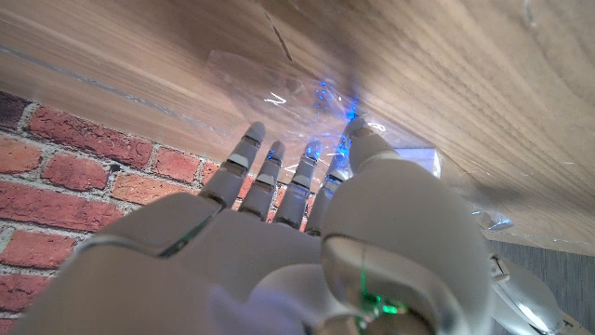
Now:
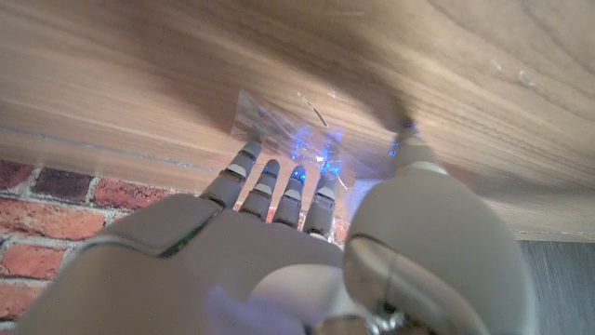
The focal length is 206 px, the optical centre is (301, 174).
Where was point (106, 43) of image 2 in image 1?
out of view
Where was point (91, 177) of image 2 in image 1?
[27, 102]
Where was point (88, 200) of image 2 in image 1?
[21, 128]
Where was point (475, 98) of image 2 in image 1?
[465, 39]
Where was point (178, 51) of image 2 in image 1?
out of view
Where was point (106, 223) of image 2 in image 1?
[43, 159]
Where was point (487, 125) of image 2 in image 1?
[471, 87]
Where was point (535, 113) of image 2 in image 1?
[526, 75]
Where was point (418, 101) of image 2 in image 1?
[399, 34]
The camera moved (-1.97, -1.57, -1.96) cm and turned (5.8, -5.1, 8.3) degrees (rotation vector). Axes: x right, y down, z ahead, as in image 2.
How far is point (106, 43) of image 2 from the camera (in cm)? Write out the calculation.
In image 1: out of view, so can't triangulate
Depth ~ 9.6 cm
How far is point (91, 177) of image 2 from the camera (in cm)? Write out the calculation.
In image 1: (27, 102)
Lens distortion: small
Corrected for the turn = (27, 102) rotated by (-5.8, 5.1, -8.3) degrees = (72, 164)
Disparity in x = 72 - 91 = -19 px
Pixels from centre = 72 - 301 = -229 px
Depth = (focal length * move right - pixels from centre * move ahead) / disparity = (206 * (-1.97) - (-229) * (-1.96)) / (-19) = (-405.82 - 448.84) / (-19) = -854.66 / (-19) = 45.0 cm
